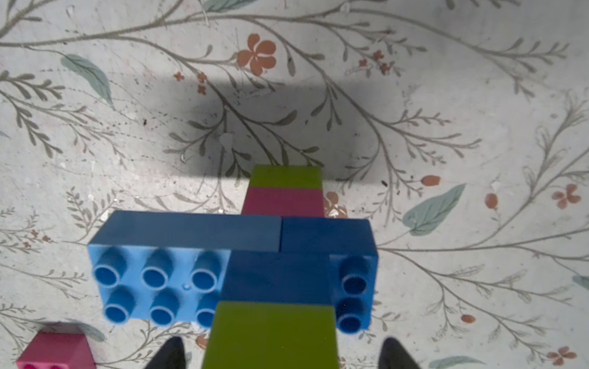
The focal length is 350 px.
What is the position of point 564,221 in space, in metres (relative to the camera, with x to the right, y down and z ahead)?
(0.130, 0.016, 0.173)

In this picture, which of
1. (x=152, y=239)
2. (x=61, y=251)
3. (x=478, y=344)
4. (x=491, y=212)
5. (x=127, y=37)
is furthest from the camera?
(x=478, y=344)

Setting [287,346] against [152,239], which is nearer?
[287,346]

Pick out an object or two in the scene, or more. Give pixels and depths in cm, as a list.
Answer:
- long blue brick (157, 279): 11.6 cm
- lime brick (271, 355): 8.4 cm
- dark blue brick (276, 284): 10.1 cm

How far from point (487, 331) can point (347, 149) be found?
136 millimetres

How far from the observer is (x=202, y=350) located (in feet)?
0.737

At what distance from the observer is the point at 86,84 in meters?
0.148

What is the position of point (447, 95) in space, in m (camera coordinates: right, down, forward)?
(0.064, -0.035, 0.146)

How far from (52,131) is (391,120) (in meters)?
0.155

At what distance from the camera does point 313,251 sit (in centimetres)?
11.3

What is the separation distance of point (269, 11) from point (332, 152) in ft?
0.206

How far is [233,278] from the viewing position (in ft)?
0.337

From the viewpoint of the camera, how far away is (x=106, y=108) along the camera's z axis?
15.3 cm

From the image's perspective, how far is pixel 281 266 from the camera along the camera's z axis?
107mm

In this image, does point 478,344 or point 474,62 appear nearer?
point 474,62

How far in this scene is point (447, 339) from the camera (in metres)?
0.212

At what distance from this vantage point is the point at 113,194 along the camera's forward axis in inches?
6.86

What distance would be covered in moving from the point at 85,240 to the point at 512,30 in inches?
8.68
